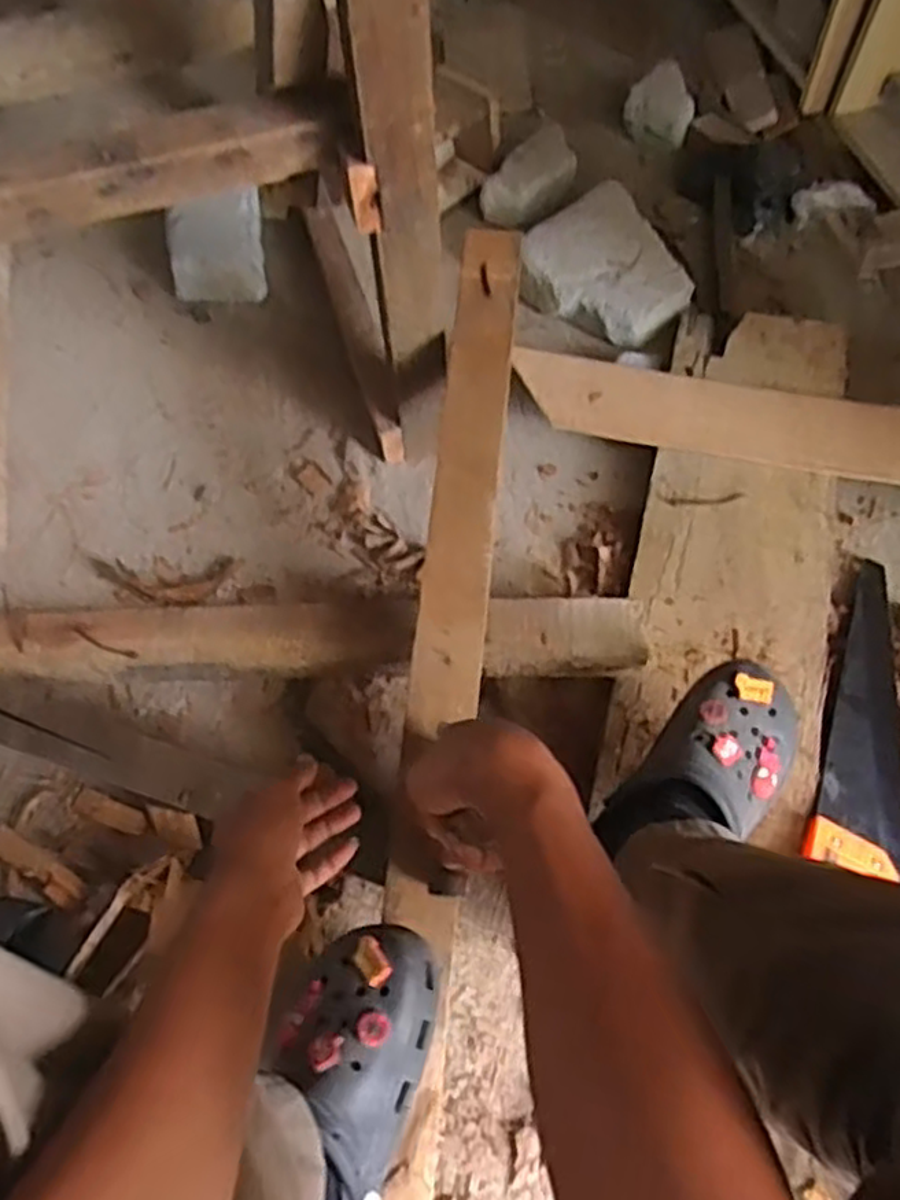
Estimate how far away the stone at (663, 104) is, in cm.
124.0
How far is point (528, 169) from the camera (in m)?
1.121
